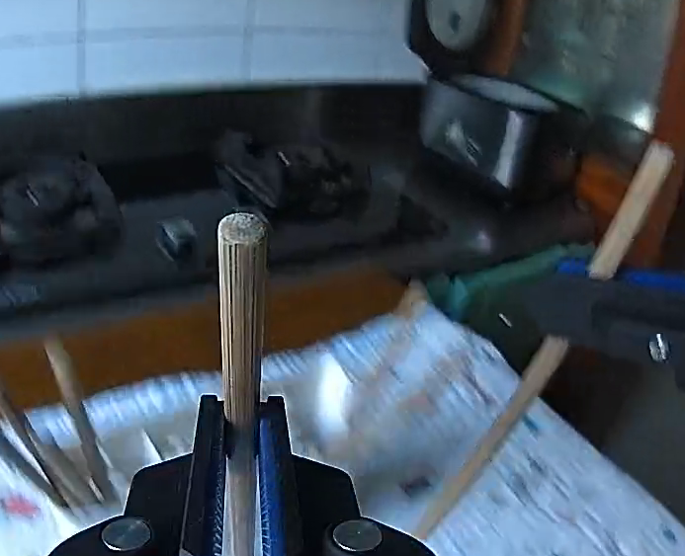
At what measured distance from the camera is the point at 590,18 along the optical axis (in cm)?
113.3

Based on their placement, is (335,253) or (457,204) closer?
(335,253)

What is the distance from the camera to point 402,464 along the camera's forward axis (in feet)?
1.684

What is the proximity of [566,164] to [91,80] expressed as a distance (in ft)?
2.977

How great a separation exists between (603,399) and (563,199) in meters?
0.476

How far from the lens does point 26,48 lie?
0.882 meters

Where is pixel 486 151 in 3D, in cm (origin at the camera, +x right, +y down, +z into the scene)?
(26.4, -22.4, 106.6)

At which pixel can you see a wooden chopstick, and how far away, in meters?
(241, 374), 0.106 meters

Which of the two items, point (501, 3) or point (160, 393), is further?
point (501, 3)

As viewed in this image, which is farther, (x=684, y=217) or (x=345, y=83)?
(x=345, y=83)

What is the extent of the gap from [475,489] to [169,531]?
46.3 cm

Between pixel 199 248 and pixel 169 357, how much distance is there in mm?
251

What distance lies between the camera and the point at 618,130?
115.6 centimetres

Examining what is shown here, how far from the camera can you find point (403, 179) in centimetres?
114.2

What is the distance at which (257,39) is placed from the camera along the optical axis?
1.122 metres

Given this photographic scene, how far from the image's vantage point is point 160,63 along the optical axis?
104.0 centimetres

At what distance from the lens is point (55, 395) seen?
1.683 feet

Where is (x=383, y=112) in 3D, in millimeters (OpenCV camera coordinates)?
(99, -376, 1357)
